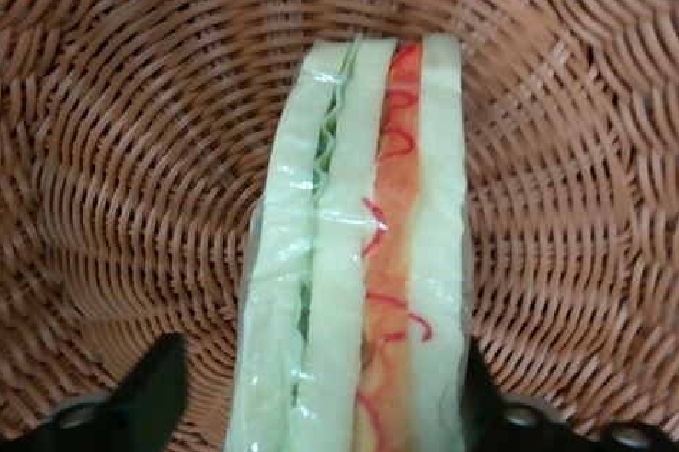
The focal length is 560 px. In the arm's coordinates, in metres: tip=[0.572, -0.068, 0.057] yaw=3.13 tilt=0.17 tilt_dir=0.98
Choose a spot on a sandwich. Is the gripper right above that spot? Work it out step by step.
Sandwich: at (356, 294)
Where the gripper would land: (340, 279)
Offset right in the picture: about 0.014 m
Offset up in the picture: about 0.036 m, after correcting for the viewing angle (in raw pixels, the point is below the landing spot)
Picture right, in the arm's axes = (cos(yaw), sin(yaw)) = (cos(3.13), sin(3.13)) = (-1.000, 0.012)
Picture up, in the arm's axes = (-sin(yaw), cos(yaw)) = (-0.012, -1.000)
Move = offset right * picture right + offset up * picture up = 0.014 * (-1.000, 0.012) + 0.036 * (-0.012, -1.000) = (-0.014, -0.036) m
New position = tip + move = (0.572, -0.068) + (-0.014, -0.036) = (0.558, -0.104) m
Distance to move = sqrt((-0.014)^2 + (-0.036)^2) = 0.039 m
Lined up (within 0.02 m)? 0.039 >= 0.02, so no
